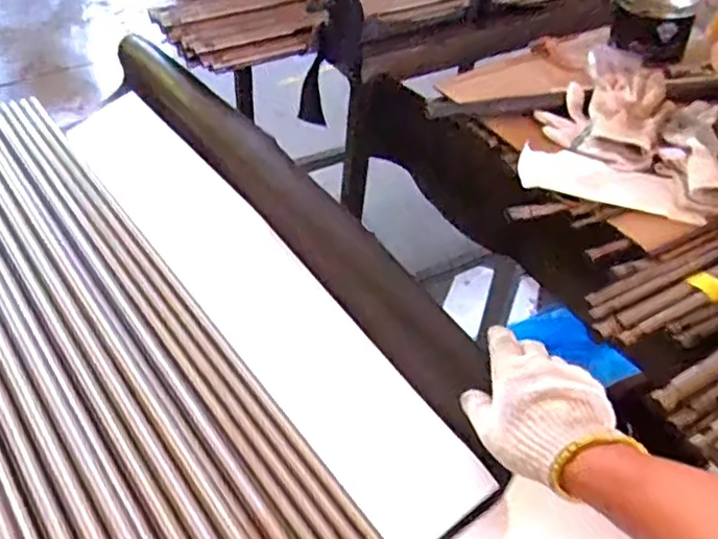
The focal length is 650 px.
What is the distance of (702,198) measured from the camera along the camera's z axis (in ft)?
2.616

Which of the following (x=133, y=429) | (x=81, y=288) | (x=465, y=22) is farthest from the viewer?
(x=465, y=22)

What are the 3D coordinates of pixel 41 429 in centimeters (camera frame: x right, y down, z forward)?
(-31.1, 15.7, 63.3)

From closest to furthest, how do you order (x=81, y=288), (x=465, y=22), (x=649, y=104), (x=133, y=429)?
(x=133, y=429)
(x=81, y=288)
(x=649, y=104)
(x=465, y=22)

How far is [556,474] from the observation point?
18.87 inches

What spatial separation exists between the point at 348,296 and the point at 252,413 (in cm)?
18.3

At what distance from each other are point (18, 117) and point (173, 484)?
2.365 feet

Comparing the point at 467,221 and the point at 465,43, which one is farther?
the point at 465,43

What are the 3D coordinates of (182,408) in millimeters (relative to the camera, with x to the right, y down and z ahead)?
(-188, 148, 687)

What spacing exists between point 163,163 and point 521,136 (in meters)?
0.530

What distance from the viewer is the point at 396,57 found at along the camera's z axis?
1.193 m

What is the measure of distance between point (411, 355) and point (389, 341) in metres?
0.038

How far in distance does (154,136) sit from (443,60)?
1.725 ft

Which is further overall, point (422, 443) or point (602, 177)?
point (602, 177)

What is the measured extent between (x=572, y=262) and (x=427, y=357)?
243 mm

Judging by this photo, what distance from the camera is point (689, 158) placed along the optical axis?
81.1 cm

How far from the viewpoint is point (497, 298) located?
1.179 metres

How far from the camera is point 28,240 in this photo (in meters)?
0.833

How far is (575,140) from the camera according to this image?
2.936ft

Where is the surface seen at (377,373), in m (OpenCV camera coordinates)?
(0.021, 0.120, 0.748)

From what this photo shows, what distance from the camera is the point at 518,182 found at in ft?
2.740

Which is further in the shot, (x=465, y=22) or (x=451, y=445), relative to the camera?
(x=465, y=22)

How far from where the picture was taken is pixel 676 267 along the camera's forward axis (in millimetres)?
741
